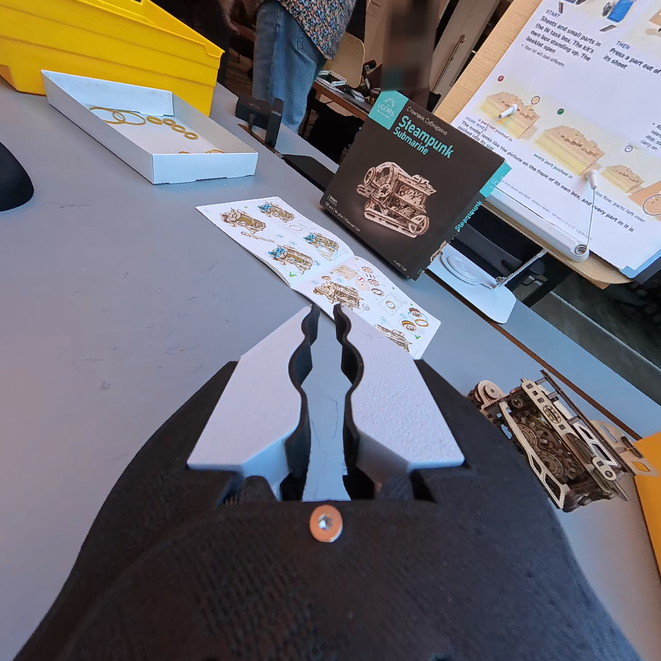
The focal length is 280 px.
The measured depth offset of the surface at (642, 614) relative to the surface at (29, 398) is 0.060 m.
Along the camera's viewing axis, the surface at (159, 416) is 0.169 m out.
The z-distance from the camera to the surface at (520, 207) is 0.351 m.
